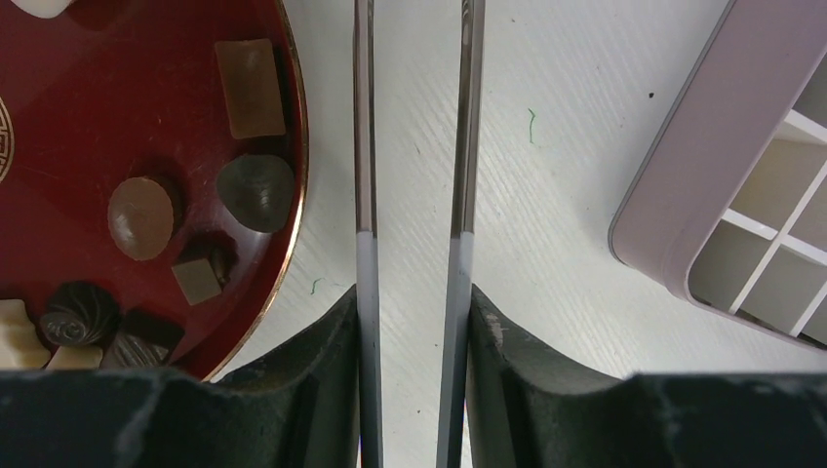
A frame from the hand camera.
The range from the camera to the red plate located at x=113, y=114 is 17 cm.
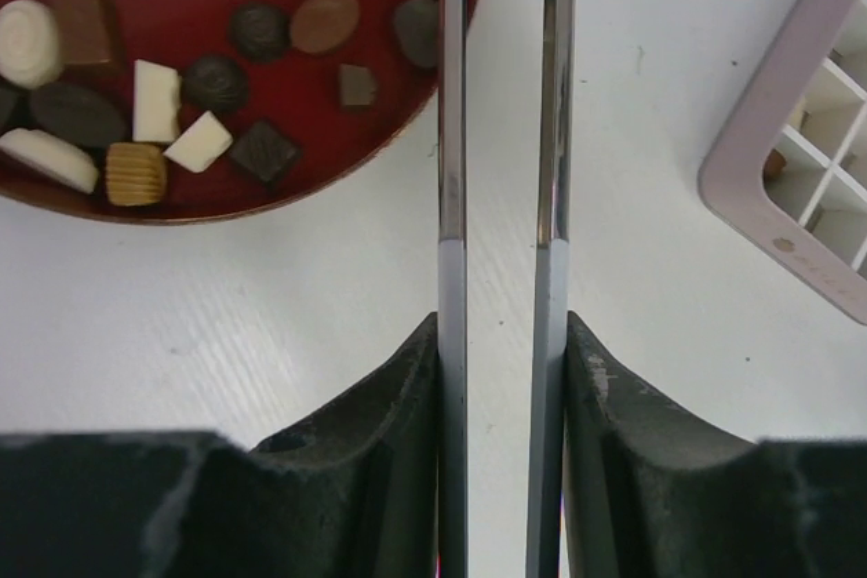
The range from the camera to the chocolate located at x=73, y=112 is 26 cm.
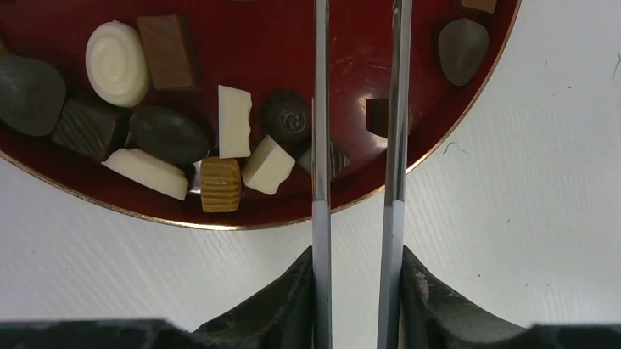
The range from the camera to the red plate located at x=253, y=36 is 19 cm.
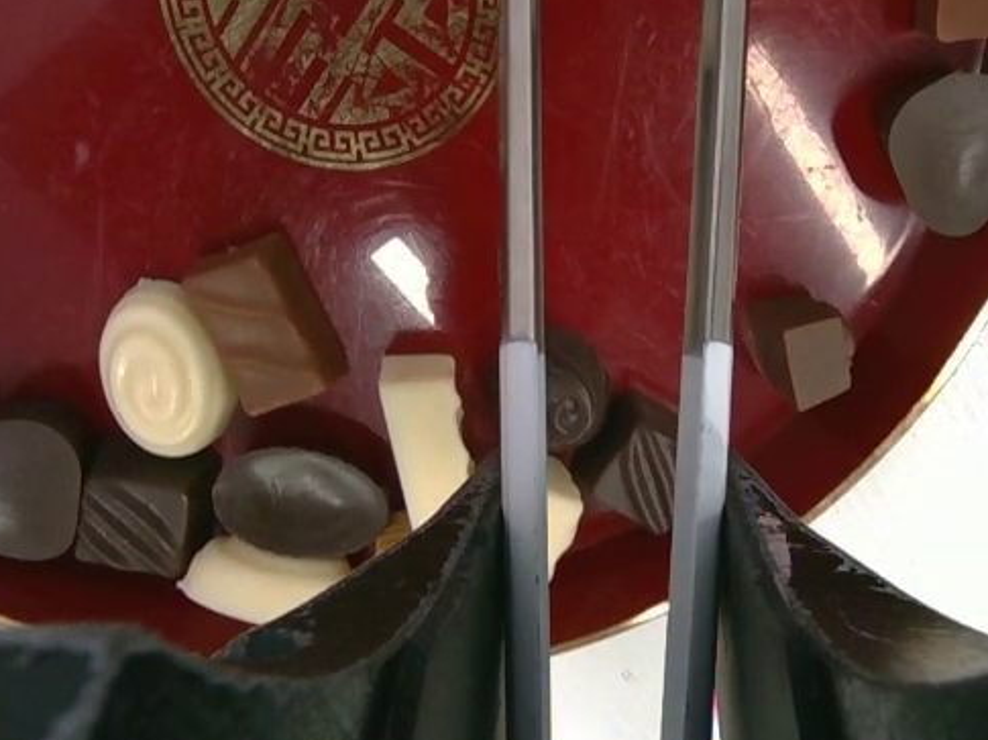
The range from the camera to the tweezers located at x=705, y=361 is 11 cm.
